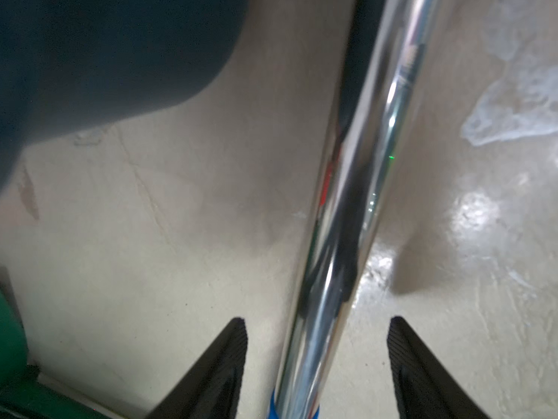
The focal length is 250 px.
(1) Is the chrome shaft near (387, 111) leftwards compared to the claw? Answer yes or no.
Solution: No.
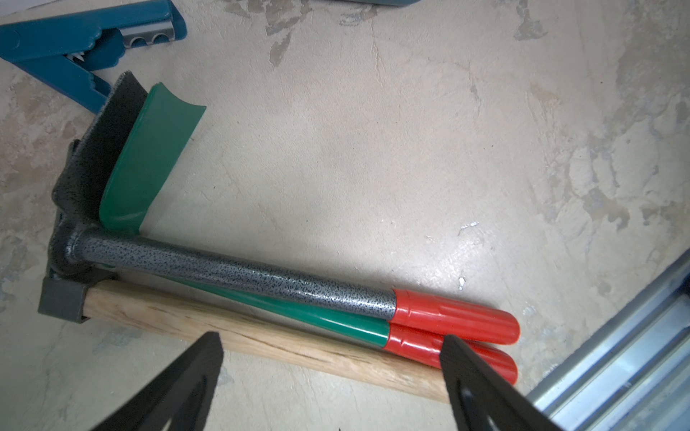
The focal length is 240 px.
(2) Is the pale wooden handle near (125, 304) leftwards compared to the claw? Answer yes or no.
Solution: Yes.
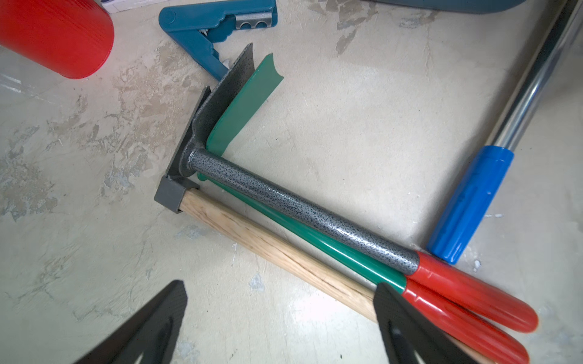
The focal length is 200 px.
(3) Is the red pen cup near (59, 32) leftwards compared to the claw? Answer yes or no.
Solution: Yes.
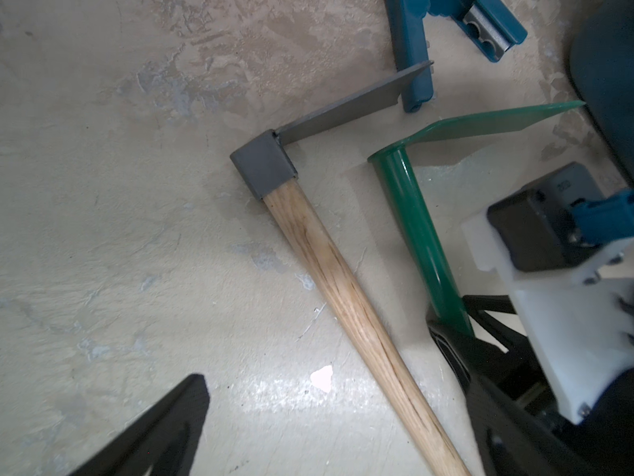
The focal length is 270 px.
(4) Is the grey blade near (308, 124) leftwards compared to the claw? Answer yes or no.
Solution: Yes.
